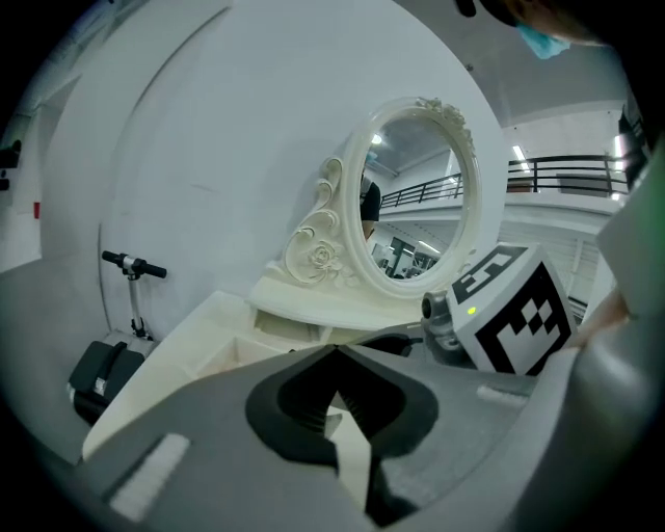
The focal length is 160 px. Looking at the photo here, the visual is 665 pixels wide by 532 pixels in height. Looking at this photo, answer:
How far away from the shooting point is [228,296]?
36.3cm

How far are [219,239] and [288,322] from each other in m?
0.272

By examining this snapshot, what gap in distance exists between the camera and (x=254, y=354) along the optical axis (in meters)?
0.201

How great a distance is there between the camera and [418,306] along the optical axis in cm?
49.4

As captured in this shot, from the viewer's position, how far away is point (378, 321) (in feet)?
1.157

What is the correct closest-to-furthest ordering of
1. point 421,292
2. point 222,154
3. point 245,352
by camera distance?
point 245,352, point 222,154, point 421,292

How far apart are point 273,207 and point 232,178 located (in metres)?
0.133

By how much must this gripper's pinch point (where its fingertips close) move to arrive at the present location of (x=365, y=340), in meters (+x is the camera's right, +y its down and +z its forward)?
(0.022, 0.017, 0.032)

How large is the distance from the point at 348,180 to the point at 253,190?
23.4 centimetres

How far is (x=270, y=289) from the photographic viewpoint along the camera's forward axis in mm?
313

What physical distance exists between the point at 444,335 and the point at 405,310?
1.467ft

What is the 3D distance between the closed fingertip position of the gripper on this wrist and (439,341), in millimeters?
65

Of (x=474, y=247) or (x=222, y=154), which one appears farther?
(x=474, y=247)

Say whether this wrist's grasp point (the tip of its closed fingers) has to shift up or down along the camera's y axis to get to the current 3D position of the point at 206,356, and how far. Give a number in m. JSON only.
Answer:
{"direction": "down", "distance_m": 0.085}

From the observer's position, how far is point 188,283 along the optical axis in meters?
0.343

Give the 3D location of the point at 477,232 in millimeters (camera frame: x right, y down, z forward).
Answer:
(544, -134, 465)

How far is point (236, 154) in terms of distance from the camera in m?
0.305

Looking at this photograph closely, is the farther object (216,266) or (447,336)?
(216,266)

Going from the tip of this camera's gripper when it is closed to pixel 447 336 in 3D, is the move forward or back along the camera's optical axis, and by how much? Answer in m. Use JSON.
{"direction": "back", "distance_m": 0.029}

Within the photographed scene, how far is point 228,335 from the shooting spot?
24.8 centimetres

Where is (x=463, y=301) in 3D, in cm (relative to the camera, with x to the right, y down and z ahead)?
(7.2, 1.9, 7.1)

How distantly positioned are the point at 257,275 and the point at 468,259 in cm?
71.8

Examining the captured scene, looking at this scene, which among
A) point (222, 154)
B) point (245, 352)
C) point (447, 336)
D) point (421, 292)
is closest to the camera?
point (447, 336)

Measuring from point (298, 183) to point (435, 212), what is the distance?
4.179 m

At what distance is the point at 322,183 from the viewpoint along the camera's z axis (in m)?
0.324

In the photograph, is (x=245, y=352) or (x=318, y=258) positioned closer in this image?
(x=245, y=352)

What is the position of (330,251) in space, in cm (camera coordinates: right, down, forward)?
(-0.7, -3.7, 36.9)
